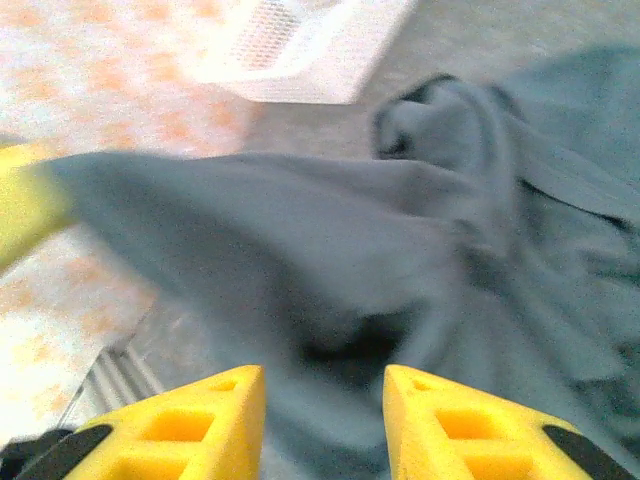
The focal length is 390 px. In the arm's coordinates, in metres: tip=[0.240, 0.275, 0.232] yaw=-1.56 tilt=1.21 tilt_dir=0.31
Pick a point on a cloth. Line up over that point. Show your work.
Cloth: at (512, 222)
Going straight down, the gripper lands at: (550, 471)
Offset right in the picture ≈ 0.034 m, after correcting for the viewing angle (in raw pixels, the point is left of the landing spot)
Offset up in the picture ≈ 0.130 m
Picture right, in the arm's axes = (cos(yaw), sin(yaw)) = (cos(-1.56), sin(-1.56)) = (0.011, -1.000)
Picture up, in the arm's axes = (-sin(yaw), cos(yaw)) = (1.000, 0.011)
Move = offset right * picture right + offset up * picture up = 0.034 * (0.011, -1.000) + 0.130 * (1.000, 0.011) = (0.130, -0.033) m
Goal = tip + move = (0.240, 0.275) + (0.130, -0.033) = (0.370, 0.242) m
Length of the move = sqrt(0.130^2 + (-0.033)^2) = 0.134 m
Lined up before moving (within 0.02 m)? 0.134 >= 0.02, so no
